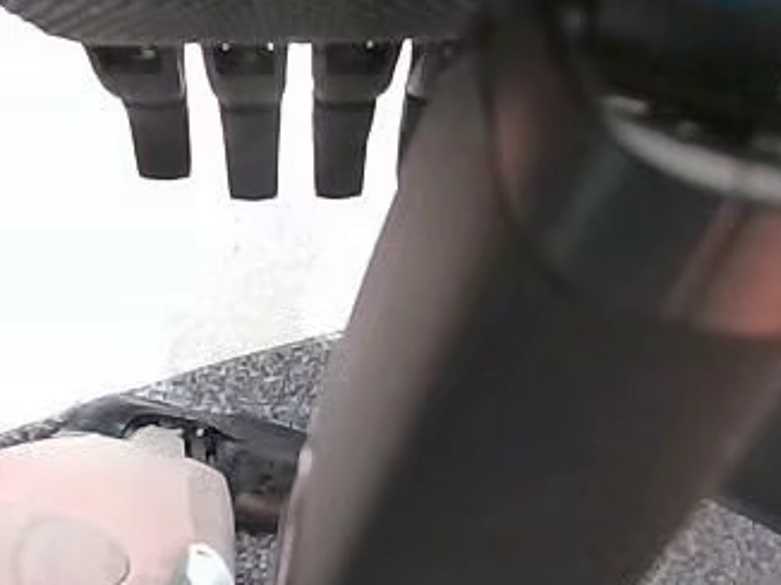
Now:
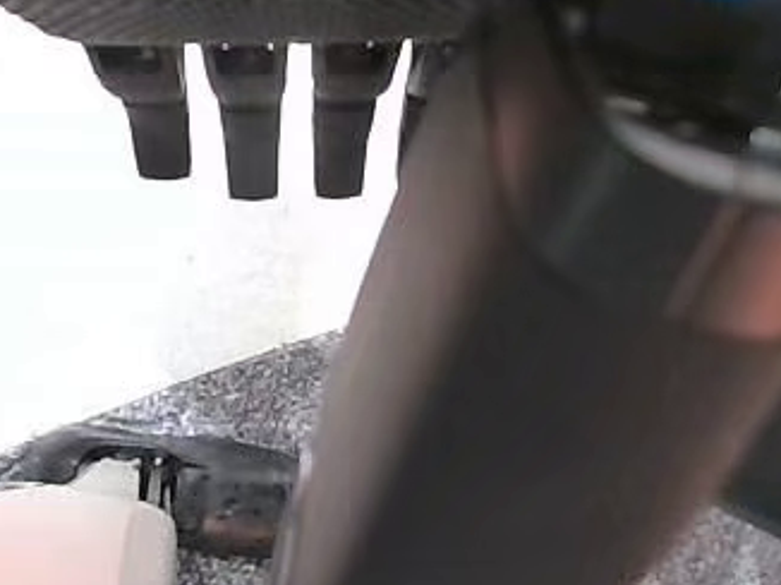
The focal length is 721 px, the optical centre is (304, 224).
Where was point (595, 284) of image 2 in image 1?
on the gripper
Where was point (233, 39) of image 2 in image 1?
on the gripper
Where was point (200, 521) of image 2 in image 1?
[235, 495]
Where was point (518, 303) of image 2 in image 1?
on the gripper
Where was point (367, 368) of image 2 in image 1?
on the gripper
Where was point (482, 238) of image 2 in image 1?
on the gripper
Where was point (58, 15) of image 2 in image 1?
on the gripper
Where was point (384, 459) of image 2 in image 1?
on the gripper
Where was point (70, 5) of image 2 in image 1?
on the gripper
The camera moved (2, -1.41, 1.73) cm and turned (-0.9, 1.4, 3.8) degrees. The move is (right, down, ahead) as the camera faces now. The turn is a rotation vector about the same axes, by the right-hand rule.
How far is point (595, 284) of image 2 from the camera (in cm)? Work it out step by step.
In image 1: it moves with the camera, so can't triangulate
Estimated depth ~ 5.0 cm
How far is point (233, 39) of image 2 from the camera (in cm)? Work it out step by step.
In image 1: it moves with the camera, so can't triangulate
Estimated depth ~ 8.6 cm
